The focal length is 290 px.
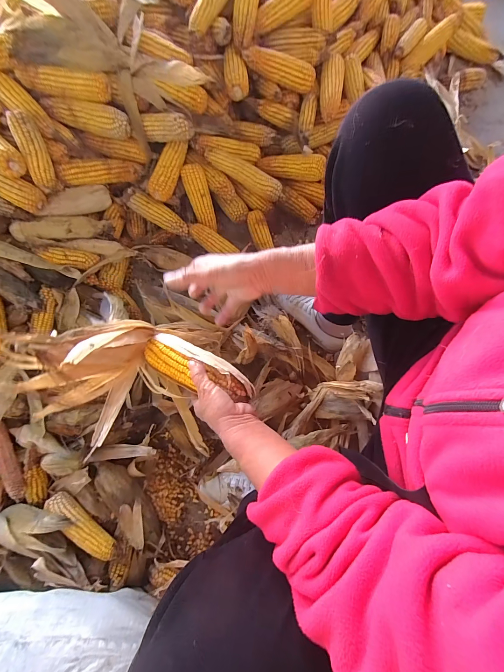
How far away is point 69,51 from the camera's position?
2.012ft

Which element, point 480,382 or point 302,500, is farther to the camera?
point 302,500

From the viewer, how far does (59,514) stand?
554 millimetres

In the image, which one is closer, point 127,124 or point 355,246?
point 355,246

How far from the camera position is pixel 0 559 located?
559 millimetres

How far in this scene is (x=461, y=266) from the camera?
9.49 inches

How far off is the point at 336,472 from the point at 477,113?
3.882 feet

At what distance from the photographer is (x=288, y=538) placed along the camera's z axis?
0.245 m

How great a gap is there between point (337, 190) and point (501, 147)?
0.641 metres

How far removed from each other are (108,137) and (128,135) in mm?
48

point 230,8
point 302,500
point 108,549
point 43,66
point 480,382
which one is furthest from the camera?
point 230,8

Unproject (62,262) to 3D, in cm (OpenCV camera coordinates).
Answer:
(-41.1, -15.6, 66.2)

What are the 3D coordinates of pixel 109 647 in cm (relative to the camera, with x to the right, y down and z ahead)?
(-21.9, 48.5, 43.0)

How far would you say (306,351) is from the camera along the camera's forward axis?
645 mm

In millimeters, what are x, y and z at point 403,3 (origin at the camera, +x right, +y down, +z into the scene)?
(447, -969, 886)

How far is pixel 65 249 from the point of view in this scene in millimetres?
663

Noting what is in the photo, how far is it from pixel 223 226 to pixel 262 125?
0.880 feet

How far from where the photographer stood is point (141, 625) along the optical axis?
18.49 inches

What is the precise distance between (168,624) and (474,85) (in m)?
1.425

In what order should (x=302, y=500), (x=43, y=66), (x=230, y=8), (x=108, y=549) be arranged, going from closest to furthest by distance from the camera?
(x=302, y=500) < (x=108, y=549) < (x=43, y=66) < (x=230, y=8)

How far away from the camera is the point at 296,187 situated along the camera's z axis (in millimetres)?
790

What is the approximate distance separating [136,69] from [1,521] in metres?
0.975

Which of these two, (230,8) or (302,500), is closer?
(302,500)
